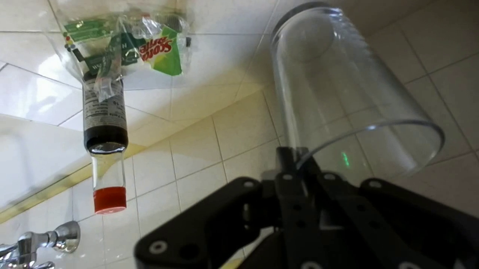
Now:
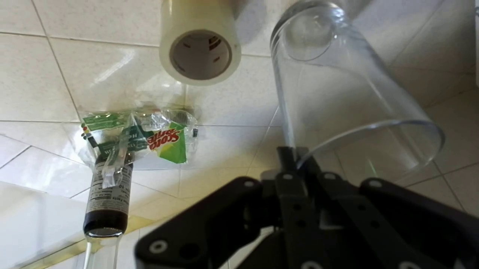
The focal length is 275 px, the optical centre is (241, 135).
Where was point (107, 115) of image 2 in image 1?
[92, 21]
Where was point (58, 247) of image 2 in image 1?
[50, 181]
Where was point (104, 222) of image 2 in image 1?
[105, 138]
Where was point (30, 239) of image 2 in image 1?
[19, 174]
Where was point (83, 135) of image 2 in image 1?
[66, 46]
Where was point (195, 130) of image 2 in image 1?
[188, 38]
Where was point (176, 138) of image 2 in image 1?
[168, 48]
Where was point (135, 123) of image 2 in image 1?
[124, 30]
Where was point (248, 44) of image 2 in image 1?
out of view
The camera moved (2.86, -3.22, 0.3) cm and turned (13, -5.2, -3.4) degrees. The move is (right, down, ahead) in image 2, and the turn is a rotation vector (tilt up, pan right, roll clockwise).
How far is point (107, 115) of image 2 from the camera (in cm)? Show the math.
Same point in image 1: (92, 21)
Lens distortion: small
Without the rotation = (92, 21) rotated by (-13, 5.2, 3.4) degrees = (136, 85)
Disparity in y = 85 - 115 = -30 px
Pixels from centre = 85 - 135 = -50 px
Depth = (focal length * move down - pixels from centre * move ahead) / disparity = (275 * (-3.22) - (-50) * 0.3) / (-30) = (-885.5 - (-15)) / (-30) = -870.5 / (-30) = 29.0 cm
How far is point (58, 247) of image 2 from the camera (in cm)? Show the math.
Same point in image 1: (50, 181)
Lens distortion: small
Without the rotation = (50, 181) rotated by (-13, 5.2, 3.4) degrees = (71, 233)
Disparity in y = 233 - 247 = -14 px
Pixels from centre = 233 - 135 = 98 px
Depth = (focal length * move down - pixels from centre * move ahead) / disparity = (275 * (-3.22) - 98 * 0.3) / (-14) = (-885.5 - 29.4) / (-14) = -914.9 / (-14) = 65.3 cm
